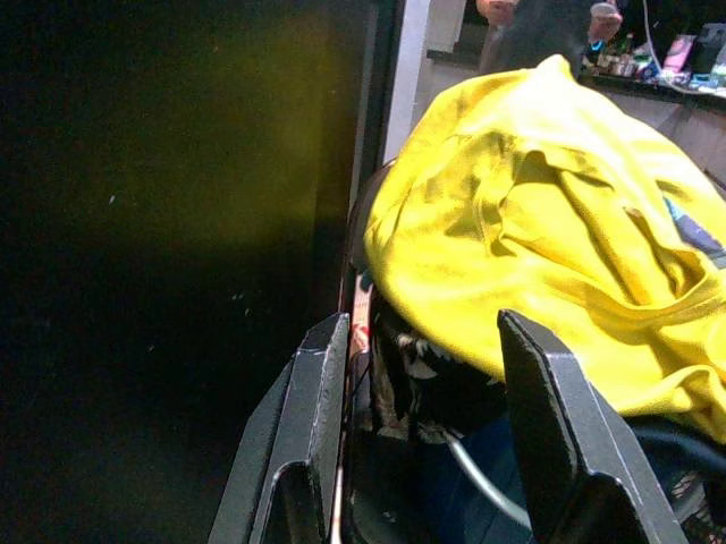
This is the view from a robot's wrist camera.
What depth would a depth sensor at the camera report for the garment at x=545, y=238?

33.1 cm

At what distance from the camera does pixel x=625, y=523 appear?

6.4 cm

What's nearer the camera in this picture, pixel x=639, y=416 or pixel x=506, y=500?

pixel x=639, y=416

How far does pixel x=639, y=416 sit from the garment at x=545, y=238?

13.1 cm

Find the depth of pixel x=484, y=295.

33.2 cm

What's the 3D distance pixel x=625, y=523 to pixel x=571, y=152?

31.9 cm

